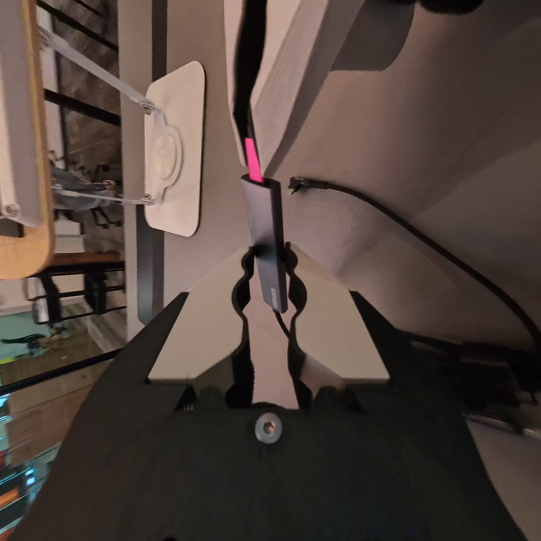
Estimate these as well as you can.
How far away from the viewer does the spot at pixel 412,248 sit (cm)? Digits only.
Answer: 16.6
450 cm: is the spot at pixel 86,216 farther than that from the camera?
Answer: no
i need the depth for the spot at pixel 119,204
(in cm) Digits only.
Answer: 221.3
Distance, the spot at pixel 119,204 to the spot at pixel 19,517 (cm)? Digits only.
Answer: 481.1
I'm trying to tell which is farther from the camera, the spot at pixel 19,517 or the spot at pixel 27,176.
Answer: spot at pixel 19,517
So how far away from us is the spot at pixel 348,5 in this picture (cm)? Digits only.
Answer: 5.9
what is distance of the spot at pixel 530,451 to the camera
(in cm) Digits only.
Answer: 13.7
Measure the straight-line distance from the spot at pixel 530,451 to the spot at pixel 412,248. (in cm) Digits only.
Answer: 13.9
